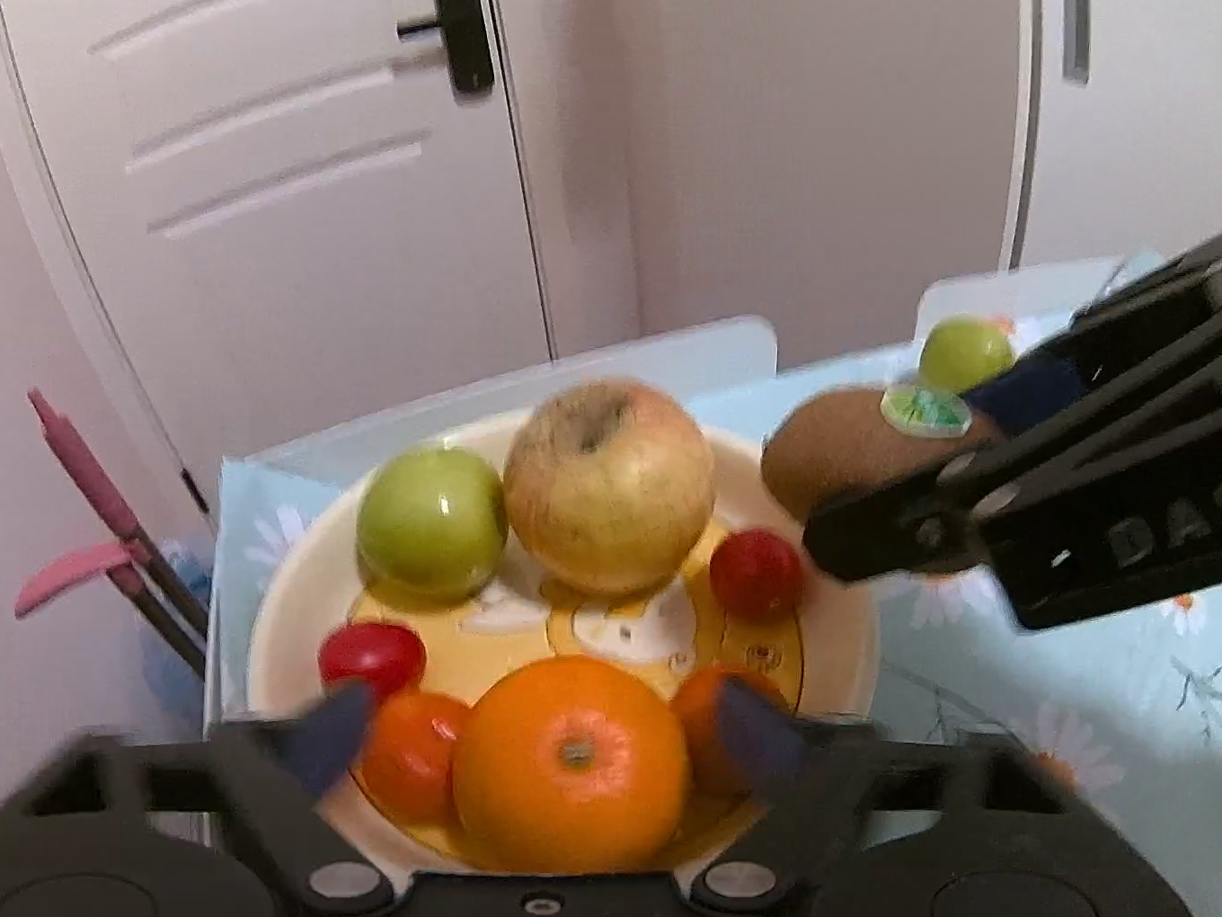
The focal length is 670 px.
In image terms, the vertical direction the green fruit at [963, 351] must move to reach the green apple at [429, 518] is down.
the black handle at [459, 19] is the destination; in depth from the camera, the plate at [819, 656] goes farther
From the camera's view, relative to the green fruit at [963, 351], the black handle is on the left.
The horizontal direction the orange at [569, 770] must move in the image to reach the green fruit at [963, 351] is right.
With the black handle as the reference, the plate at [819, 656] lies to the right in the picture.
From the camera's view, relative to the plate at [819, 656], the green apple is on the left.
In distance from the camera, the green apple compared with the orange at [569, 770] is farther.
